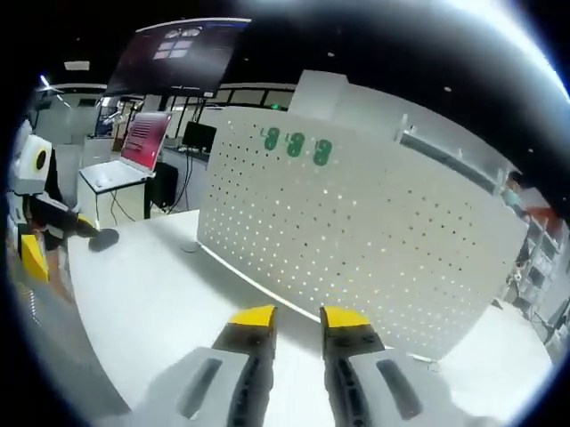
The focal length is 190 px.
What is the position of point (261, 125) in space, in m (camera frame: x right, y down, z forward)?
(-0.069, -0.182, 0.334)

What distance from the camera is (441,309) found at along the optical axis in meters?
0.247

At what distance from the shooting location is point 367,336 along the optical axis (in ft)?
0.214

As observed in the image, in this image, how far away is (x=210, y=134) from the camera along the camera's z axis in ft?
8.319

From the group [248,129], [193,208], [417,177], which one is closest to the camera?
[417,177]

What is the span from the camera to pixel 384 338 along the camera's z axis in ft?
0.995

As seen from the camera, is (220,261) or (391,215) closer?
(391,215)

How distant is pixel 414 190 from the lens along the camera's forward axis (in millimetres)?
247

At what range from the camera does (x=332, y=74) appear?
232.3cm

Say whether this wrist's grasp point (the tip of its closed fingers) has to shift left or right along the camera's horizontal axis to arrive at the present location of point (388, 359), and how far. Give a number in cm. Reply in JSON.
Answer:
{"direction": "right", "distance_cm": 2.2}

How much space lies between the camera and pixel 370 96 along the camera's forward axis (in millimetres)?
2274

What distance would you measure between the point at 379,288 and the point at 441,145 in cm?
281.1

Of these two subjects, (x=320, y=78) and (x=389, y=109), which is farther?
(x=320, y=78)

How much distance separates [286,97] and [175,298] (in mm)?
3975

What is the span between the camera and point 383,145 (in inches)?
10.04

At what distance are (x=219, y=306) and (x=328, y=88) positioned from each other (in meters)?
3.110

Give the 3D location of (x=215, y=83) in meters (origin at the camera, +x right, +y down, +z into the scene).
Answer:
(-0.257, -0.429, 0.440)

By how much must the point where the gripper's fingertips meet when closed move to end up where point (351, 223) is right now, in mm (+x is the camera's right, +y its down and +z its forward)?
(78, -47, 171)

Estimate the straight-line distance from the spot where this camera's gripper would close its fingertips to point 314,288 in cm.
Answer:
23.5

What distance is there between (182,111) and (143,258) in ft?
18.462

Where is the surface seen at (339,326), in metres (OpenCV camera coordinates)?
(0.021, 0.052, 0.079)

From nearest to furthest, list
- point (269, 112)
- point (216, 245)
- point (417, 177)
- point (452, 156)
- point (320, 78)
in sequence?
point (417, 177), point (269, 112), point (216, 245), point (452, 156), point (320, 78)

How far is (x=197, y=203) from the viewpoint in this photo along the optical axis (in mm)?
2152

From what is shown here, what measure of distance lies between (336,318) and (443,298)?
308 millimetres

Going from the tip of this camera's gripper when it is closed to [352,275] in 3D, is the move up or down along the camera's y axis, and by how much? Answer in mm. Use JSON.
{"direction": "down", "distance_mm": 45}

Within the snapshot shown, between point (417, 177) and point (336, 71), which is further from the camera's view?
point (336, 71)

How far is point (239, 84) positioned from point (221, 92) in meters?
0.626
